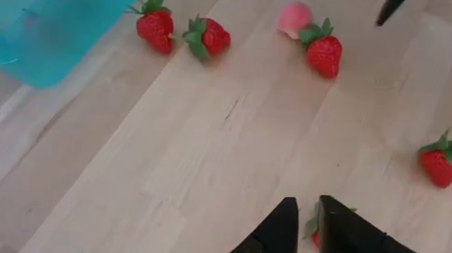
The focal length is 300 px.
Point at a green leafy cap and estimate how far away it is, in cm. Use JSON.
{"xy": [313, 33], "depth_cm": 27.3}
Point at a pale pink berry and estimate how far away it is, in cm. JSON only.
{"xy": [294, 21], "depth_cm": 27.8}
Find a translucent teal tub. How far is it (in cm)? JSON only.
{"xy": [49, 21], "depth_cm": 22.5}
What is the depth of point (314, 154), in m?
0.255
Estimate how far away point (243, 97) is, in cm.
26.8
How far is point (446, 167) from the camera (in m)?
0.233
